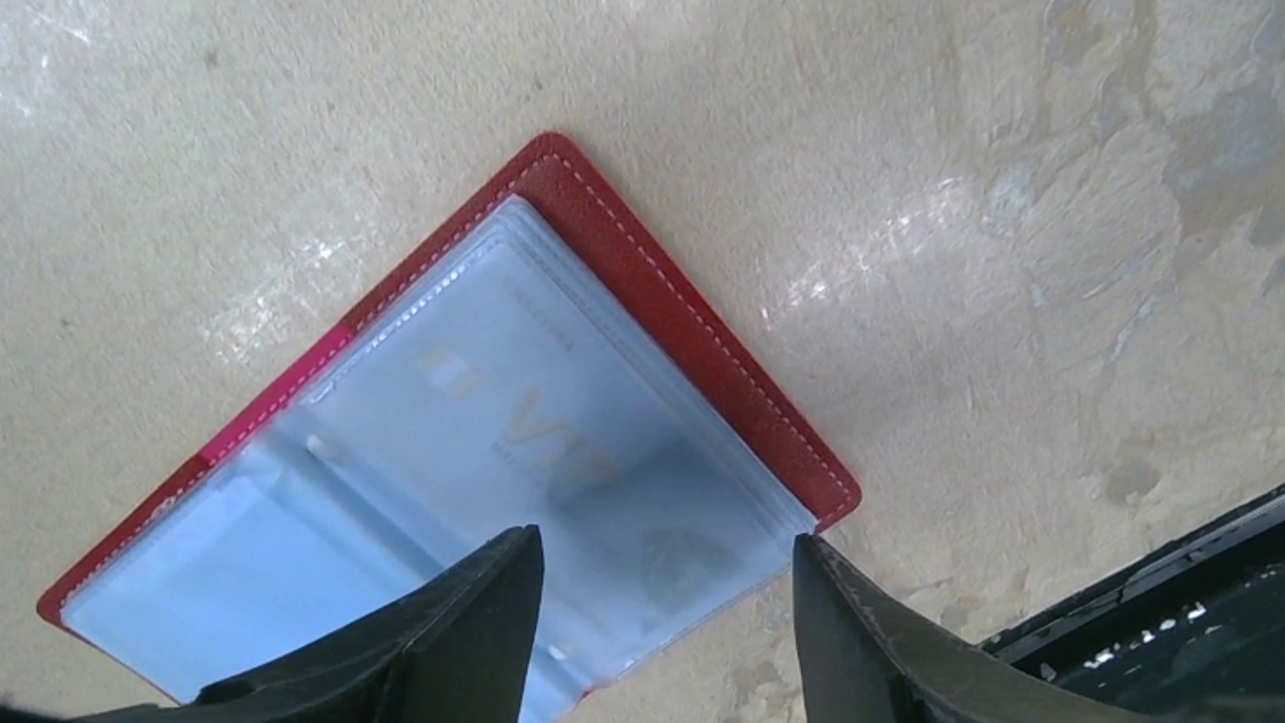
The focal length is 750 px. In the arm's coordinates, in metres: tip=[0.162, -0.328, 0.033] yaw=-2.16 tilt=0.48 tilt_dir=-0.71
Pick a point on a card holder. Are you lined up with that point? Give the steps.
Card holder: pixel (495, 408)
Going straight down, the gripper lands at: (662, 510)
Offset right in the image ≈ -0.034 m
Offset up in the image ≈ 0.024 m
Image right, in the arm's axes = (cos(yaw), sin(yaw)) = (cos(-2.16), sin(-2.16)) = (-0.556, -0.831)
Image up, in the arm's axes = (-sin(yaw), cos(yaw)) = (0.831, -0.556)
Move = offset right × image right + offset up × image up = -0.034 × (-0.556, -0.831) + 0.024 × (0.831, -0.556) = (0.039, 0.015) m
New position = tip + move = (0.162, -0.328) + (0.039, 0.015) = (0.201, -0.313) m
Distance to move = √(0.039² + 0.015²) = 0.042 m
Lined up (within 0.02 m)? 0.042 ≥ 0.02, so no
